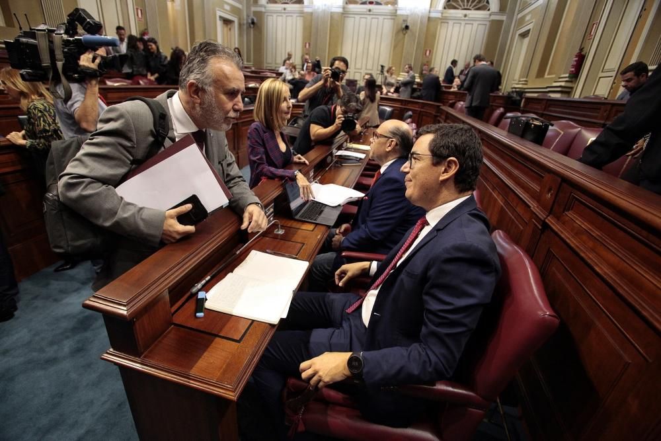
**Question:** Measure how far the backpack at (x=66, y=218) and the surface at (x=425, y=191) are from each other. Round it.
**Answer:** approximately 94 cm

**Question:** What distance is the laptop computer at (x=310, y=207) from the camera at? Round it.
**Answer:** approximately 167 cm

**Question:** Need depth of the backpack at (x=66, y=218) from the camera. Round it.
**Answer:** approximately 94 cm

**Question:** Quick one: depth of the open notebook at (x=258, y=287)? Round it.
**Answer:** approximately 107 cm

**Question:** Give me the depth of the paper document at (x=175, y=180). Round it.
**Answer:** approximately 99 cm

